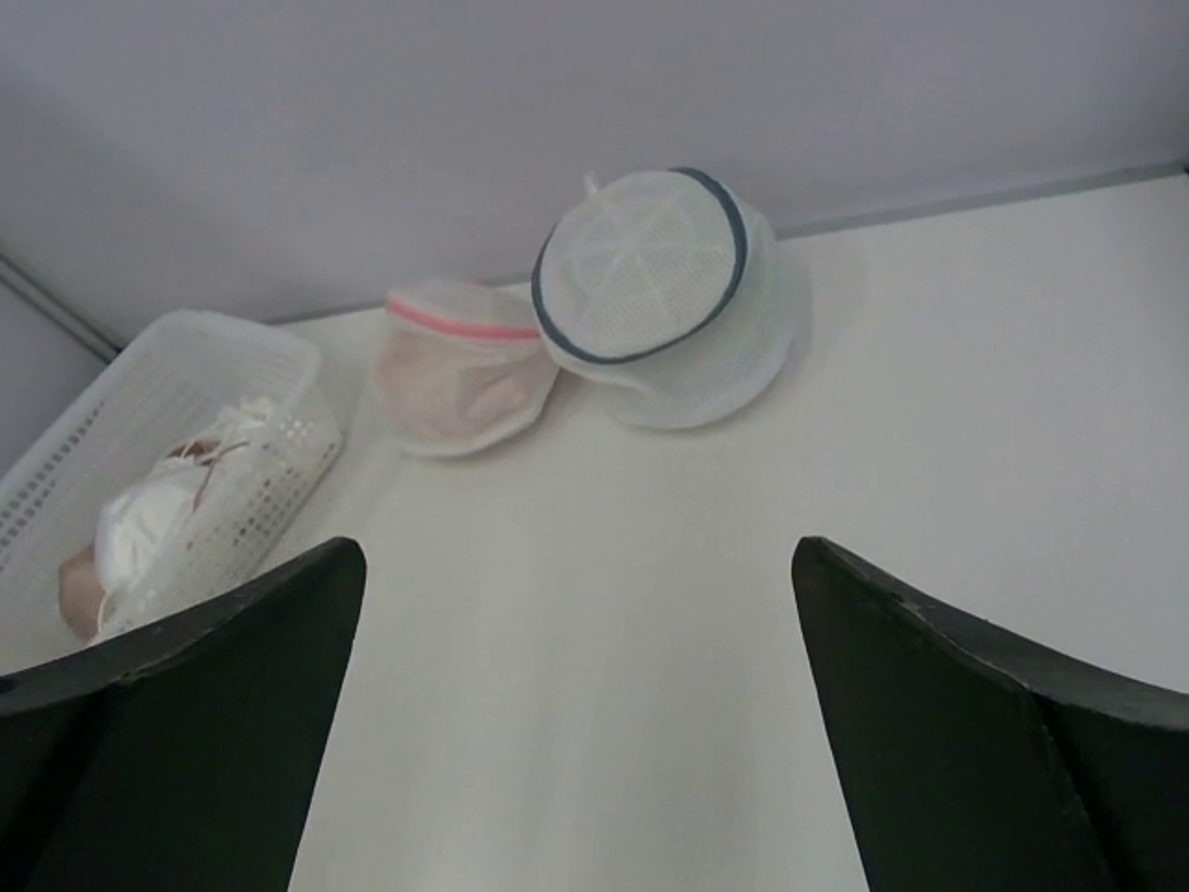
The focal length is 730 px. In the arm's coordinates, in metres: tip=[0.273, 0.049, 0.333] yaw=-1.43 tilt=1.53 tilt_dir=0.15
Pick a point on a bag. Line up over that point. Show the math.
Bag: at (465, 372)
Spot straight below the gripper: (773, 835)
Error right in the image ≈ -0.179 m
Error up in the image ≈ 0.321 m
Image right, in the arm's axes = (cos(yaw), sin(yaw)) = (cos(-1.43), sin(-1.43)) = (0.140, -0.990)
Image up, in the arm's axes = (-sin(yaw), cos(yaw)) = (0.990, 0.140)
Move = error right · image right + error up · image up = -0.179 · (0.140, -0.990) + 0.321 · (0.990, 0.140) = (0.293, 0.222) m
Target = tip + move = (0.273, 0.049) + (0.293, 0.222) = (0.566, 0.271) m
Length of the move = √(0.293² + 0.222²) = 0.368 m
Lined up before the move (within 0.02 m)? 0.368 ≥ 0.02, so no
